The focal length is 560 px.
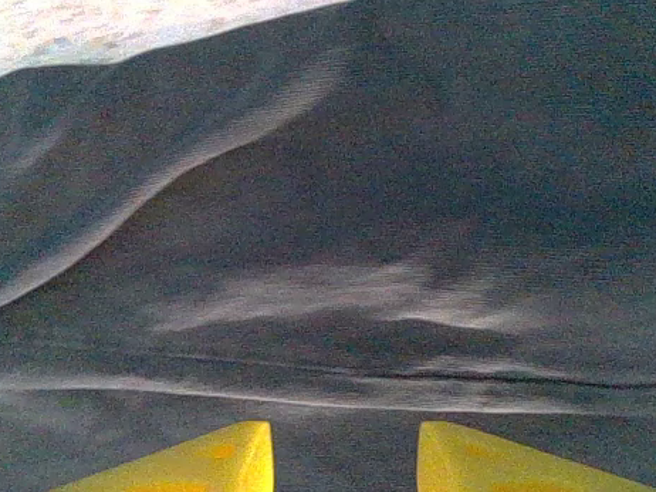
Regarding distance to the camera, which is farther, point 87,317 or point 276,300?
point 87,317

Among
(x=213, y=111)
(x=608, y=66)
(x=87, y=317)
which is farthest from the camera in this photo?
(x=87, y=317)

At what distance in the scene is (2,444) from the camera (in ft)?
0.782

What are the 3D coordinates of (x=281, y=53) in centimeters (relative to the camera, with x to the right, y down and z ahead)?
(-1.4, -5.9, 17.1)

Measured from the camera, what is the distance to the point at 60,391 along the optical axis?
8.84 inches

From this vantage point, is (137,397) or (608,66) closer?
(608,66)

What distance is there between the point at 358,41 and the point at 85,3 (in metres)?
0.097

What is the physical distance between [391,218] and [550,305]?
54 millimetres

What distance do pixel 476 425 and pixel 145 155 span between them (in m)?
0.137

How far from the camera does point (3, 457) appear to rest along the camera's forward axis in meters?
0.240

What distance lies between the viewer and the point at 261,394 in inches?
7.19

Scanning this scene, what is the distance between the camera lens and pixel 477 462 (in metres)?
0.074

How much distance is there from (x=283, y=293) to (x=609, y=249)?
98 mm

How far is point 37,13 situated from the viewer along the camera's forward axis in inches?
7.65

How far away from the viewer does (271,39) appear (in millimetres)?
171

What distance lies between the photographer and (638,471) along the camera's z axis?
0.167 metres

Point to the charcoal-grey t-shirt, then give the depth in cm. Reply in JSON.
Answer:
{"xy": [421, 179], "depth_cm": 16.5}

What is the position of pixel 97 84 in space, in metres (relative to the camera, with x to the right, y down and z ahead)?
(-0.075, -0.053, 0.182)
